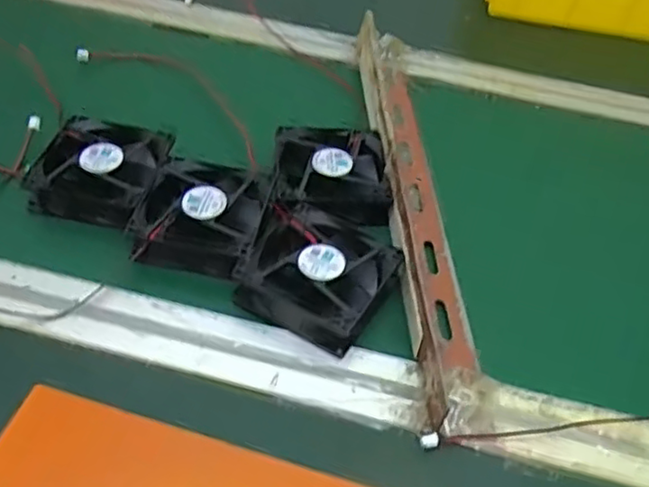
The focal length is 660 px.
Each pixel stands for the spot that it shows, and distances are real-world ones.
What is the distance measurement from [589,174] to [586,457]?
288 mm

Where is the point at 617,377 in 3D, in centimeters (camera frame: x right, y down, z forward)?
(23.5, 10.7, 52.8)

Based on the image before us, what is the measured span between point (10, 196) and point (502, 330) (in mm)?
395

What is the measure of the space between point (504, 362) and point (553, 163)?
17.7 centimetres

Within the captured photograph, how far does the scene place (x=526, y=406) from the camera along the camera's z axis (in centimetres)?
37.3

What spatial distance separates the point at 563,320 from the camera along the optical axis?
0.55 metres

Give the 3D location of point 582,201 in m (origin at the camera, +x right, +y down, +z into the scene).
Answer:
(0.220, -0.036, 0.563)

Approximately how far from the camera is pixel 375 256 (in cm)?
41.5

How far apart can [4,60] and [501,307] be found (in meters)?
0.46

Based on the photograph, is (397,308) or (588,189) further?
(588,189)

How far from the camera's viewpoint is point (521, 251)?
1.843 ft

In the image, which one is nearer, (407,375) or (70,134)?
(407,375)

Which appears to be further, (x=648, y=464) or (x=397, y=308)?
(x=397, y=308)

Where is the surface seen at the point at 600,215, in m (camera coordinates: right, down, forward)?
(0.233, -0.023, 0.556)

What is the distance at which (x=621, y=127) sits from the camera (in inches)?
22.90

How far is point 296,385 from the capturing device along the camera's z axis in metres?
0.37

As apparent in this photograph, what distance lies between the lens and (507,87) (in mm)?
601

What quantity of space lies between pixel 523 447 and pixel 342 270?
14.2cm

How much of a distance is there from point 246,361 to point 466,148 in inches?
11.75

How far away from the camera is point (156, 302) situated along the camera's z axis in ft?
1.30

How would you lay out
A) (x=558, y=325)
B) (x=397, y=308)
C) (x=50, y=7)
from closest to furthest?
(x=397, y=308) < (x=558, y=325) < (x=50, y=7)

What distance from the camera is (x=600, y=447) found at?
0.36m

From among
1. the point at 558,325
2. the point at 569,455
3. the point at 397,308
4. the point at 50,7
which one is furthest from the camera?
the point at 50,7
